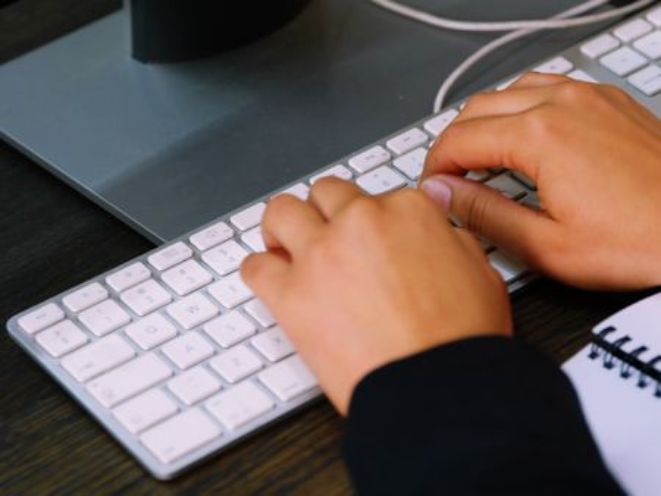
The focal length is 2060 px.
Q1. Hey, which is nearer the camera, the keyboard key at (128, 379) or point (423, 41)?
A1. The keyboard key at (128, 379)

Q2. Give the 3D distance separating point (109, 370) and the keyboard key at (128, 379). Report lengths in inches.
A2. 0.4 inches

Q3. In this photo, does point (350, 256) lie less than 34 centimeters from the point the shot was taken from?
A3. No

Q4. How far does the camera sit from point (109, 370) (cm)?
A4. 71.7 centimeters

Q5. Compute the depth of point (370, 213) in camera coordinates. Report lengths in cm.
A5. 71.6 centimeters

